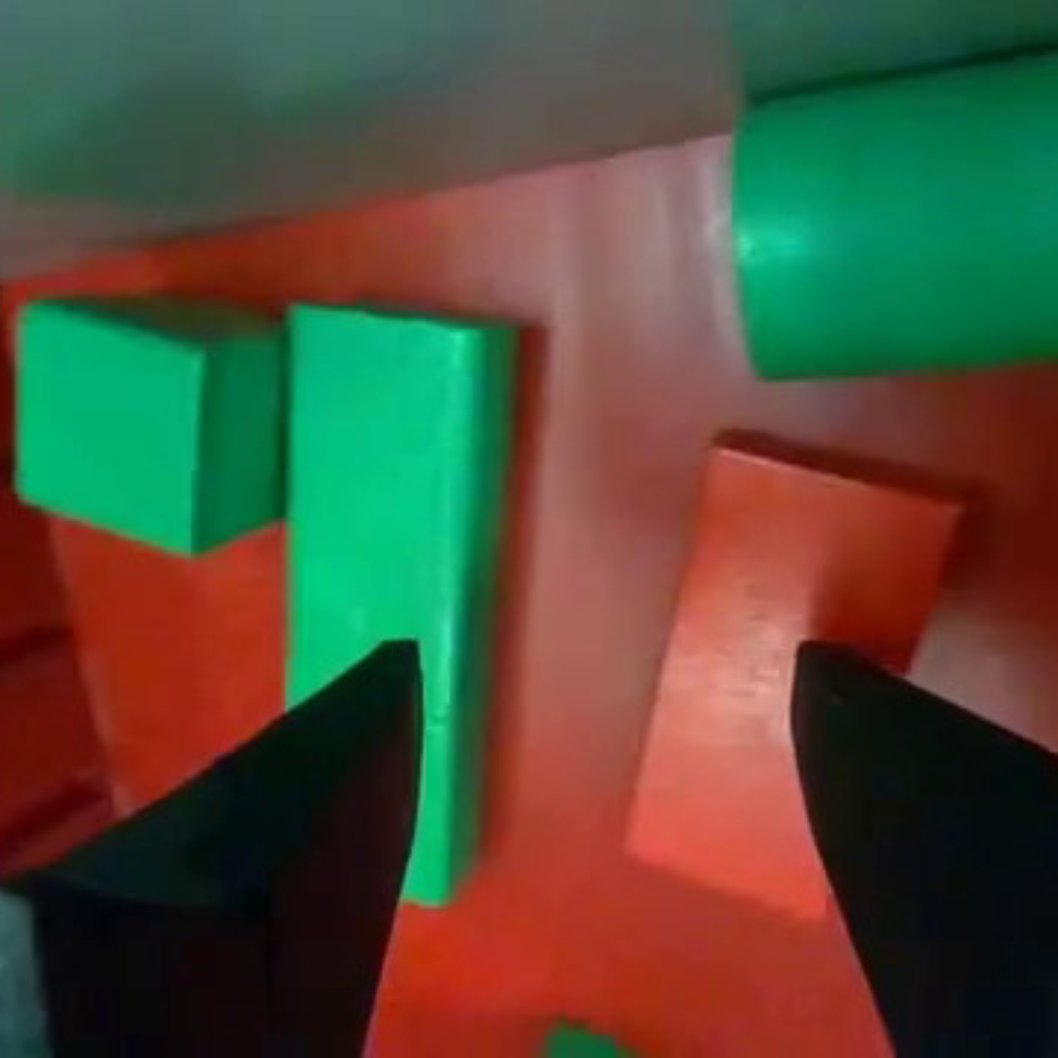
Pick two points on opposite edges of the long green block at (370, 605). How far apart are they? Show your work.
Physical size: about 3.1 cm
Opposite edges: (289, 605), (492, 605)
Size in pixels = 492 - 289 = 203 px
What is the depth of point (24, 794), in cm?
17.5
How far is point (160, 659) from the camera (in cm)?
18.2
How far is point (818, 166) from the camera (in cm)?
9.5
